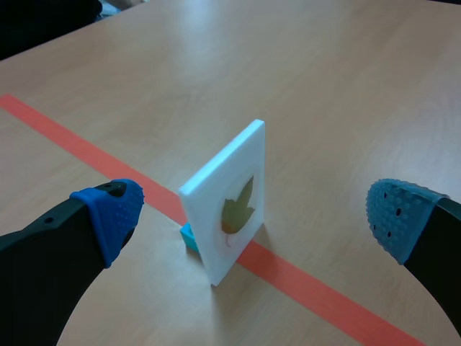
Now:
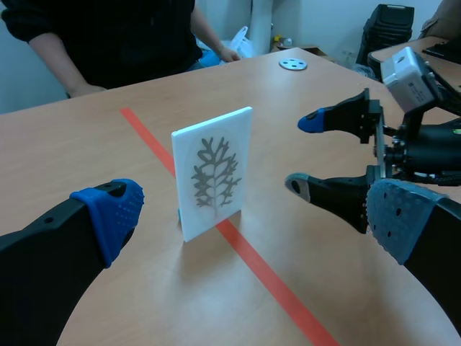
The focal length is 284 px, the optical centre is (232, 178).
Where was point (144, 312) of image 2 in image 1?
out of view
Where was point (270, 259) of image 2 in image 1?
[339, 280]
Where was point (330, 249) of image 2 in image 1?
hidden
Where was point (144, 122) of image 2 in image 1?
[42, 110]
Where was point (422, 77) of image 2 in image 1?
out of view
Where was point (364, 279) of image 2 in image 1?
out of view
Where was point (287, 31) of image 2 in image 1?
out of view
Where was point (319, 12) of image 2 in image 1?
out of view
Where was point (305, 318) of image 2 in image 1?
out of view
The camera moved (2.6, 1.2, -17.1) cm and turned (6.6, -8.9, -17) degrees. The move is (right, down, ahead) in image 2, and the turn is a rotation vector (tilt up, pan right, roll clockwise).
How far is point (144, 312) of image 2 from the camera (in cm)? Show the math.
Same point in image 1: out of view, so can't triangulate
Depth by eye ~ 28.0 cm
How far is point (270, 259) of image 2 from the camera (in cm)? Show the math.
Same point in image 1: (339, 280)
Lens distortion: small
With the camera's turn undone = (339, 280) rotated by (-6.6, 8.9, 17) degrees = (355, 365)
Disparity in y = 365 - 259 = 106 px
Pixels from centre = 365 - 178 = 187 px
Depth = (focal length * move down - pixels from centre * move ahead) / disparity = (284 * 1.2 - 187 * (-17.1)) / 106 = (340.8 - (-3197.7)) / 106 = 3538.5 / 106 = 33.4 cm
